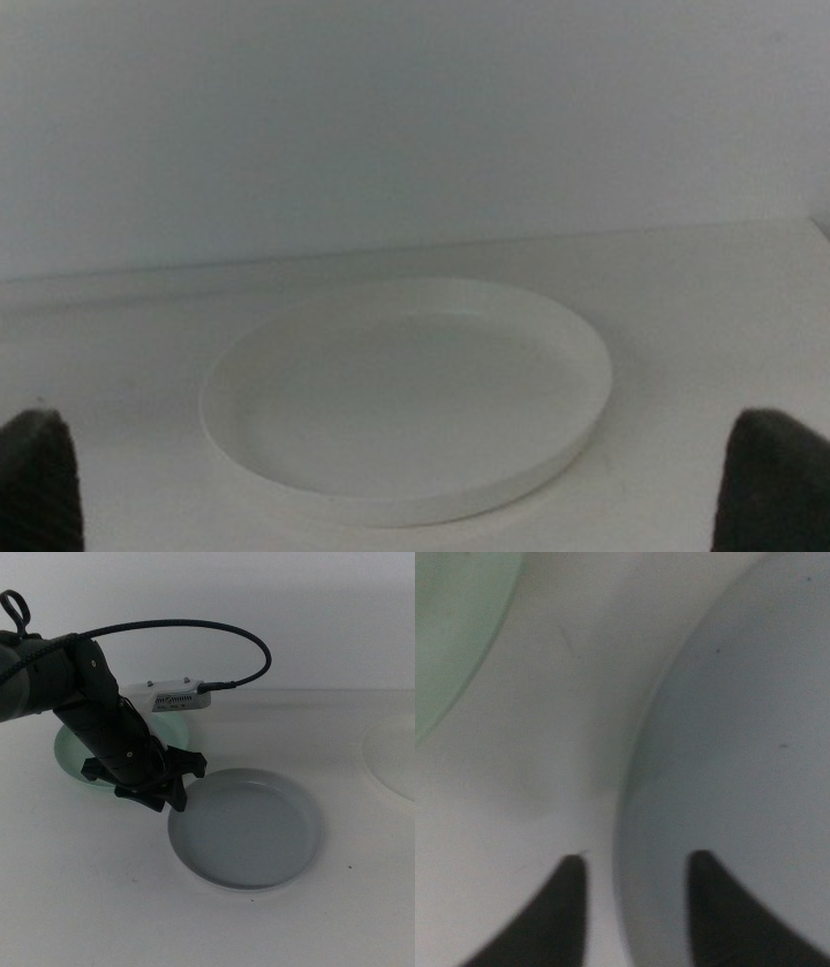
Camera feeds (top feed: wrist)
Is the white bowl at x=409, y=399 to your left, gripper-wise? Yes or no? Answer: No.
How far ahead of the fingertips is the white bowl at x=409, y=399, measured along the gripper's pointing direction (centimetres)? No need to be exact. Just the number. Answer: 32
